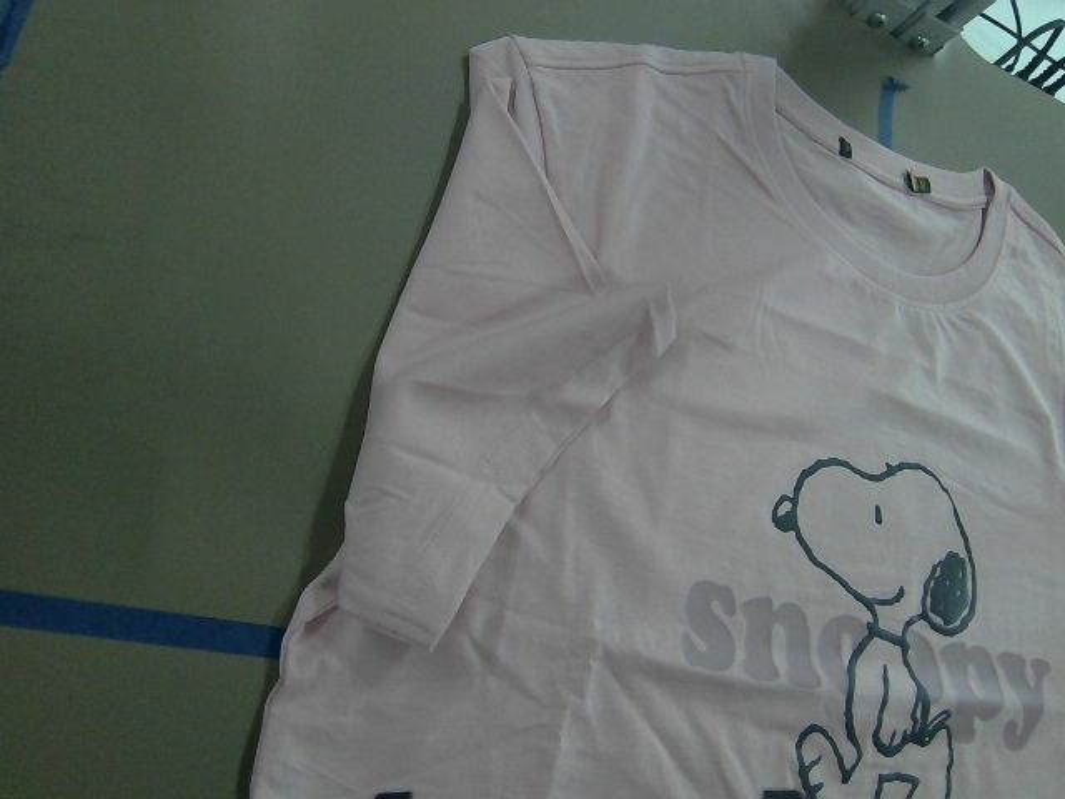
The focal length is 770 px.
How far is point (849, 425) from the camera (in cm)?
36.5
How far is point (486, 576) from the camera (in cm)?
27.9
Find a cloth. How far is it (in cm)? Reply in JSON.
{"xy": [708, 498], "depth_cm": 32.5}
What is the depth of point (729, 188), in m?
0.372
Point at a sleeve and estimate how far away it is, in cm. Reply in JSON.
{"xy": [511, 340], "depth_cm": 30.8}
